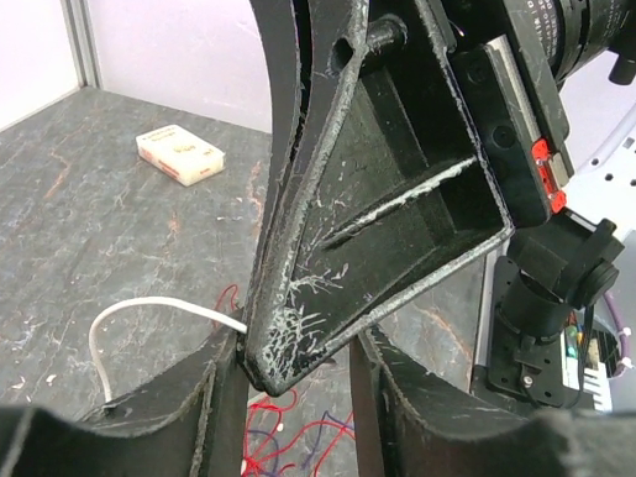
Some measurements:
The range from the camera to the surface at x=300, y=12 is 5.3 in.
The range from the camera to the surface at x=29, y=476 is 1.4 in.
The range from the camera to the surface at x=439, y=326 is 19.8 in.
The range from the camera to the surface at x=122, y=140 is 28.2 in.
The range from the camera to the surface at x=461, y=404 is 3.1 in.
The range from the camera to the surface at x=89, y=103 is 31.2 in.
